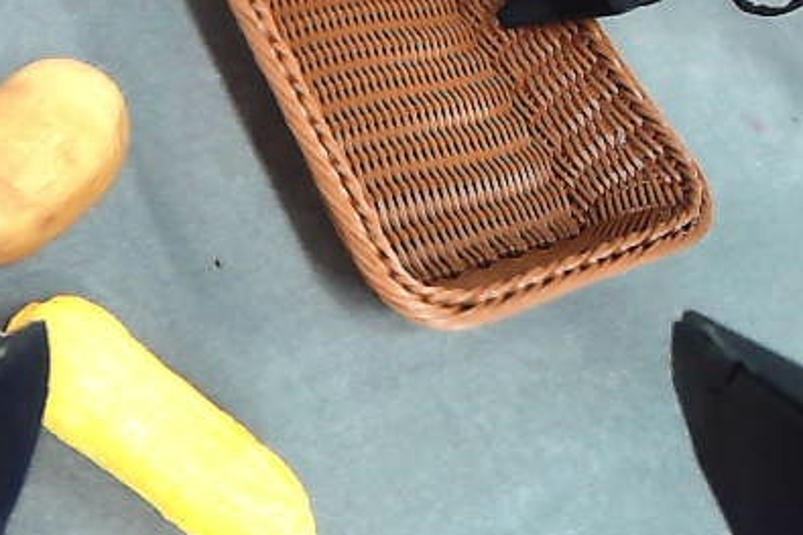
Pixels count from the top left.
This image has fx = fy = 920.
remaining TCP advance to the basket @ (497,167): 33 cm
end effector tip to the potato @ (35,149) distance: 24 cm
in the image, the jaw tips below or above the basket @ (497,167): below
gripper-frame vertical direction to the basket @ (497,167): down
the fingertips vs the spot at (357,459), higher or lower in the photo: higher
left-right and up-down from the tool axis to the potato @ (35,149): 12 cm left, then 4 cm down
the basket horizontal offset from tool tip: 7 cm right
